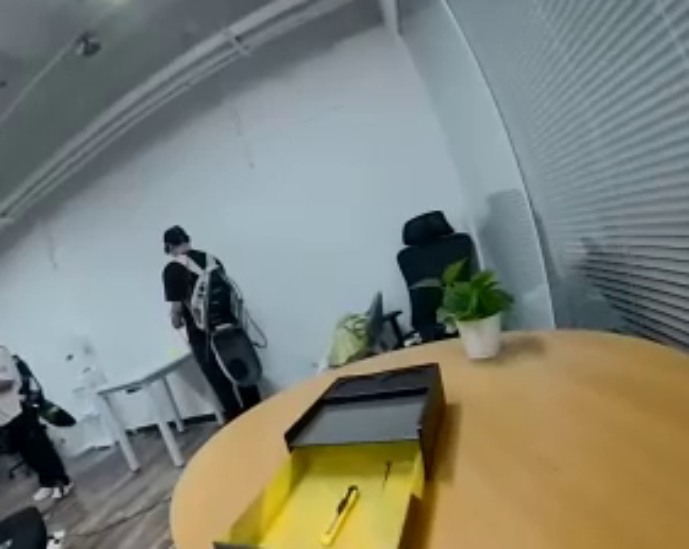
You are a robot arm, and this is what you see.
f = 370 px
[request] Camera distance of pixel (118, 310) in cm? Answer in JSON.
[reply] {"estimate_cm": 316}
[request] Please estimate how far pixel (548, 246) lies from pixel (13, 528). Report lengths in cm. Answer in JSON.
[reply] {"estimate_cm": 234}
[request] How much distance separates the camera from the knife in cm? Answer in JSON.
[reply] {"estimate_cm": 39}
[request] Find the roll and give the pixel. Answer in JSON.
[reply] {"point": null}
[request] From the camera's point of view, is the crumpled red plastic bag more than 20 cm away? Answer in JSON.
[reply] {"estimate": null}
